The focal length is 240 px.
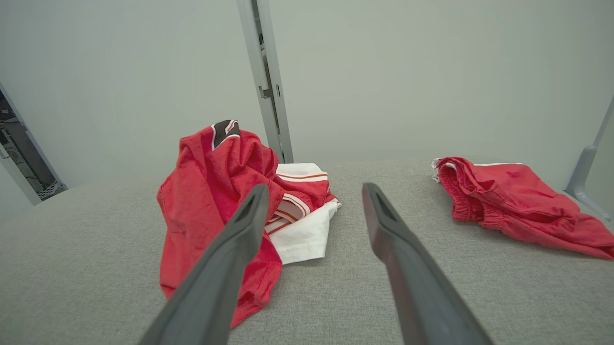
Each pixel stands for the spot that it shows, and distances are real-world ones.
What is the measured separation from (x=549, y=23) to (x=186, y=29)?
96.9 cm

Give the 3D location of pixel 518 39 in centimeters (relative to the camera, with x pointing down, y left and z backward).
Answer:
(-34.6, -55.8, -58.9)

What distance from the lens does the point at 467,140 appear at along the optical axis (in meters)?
0.72

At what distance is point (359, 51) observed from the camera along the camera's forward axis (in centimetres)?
64.1

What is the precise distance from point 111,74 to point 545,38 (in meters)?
1.27

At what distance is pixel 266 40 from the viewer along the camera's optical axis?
65.5 cm

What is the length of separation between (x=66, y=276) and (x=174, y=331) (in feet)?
1.23

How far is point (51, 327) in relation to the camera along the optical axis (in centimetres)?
22.8

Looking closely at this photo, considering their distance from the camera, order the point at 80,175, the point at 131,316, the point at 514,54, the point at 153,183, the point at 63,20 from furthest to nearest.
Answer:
the point at 80,175
the point at 63,20
the point at 514,54
the point at 153,183
the point at 131,316

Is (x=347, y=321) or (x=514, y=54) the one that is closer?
(x=347, y=321)

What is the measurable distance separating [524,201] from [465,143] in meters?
0.55

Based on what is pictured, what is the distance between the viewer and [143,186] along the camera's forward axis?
0.49m

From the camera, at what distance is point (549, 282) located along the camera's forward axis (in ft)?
0.69

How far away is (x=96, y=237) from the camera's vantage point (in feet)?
1.13

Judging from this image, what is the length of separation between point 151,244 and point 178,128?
59.5 centimetres

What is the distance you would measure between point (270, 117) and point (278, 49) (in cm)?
20.0

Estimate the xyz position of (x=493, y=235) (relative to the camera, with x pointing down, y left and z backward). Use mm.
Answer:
(75, -216, -266)

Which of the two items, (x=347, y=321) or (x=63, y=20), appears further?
(x=63, y=20)

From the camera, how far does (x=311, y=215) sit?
274 mm

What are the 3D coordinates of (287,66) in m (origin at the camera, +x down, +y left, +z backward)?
(-0.303, 0.054, -0.678)

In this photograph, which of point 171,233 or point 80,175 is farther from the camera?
point 80,175

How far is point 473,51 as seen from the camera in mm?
614

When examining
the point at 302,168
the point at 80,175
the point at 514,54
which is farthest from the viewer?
the point at 80,175
